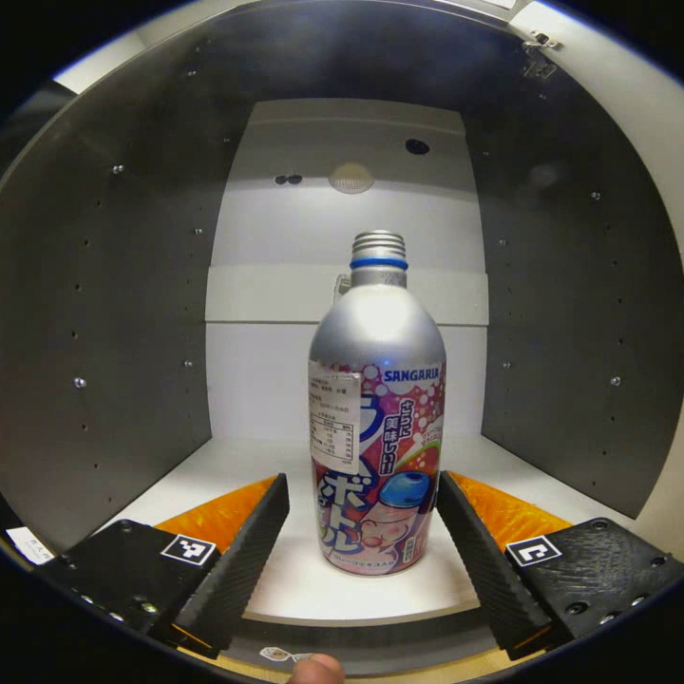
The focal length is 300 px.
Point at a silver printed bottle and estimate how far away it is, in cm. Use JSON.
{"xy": [377, 357], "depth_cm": 10.5}
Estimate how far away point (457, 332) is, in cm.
35.6
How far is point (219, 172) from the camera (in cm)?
28.7
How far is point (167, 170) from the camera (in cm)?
17.6
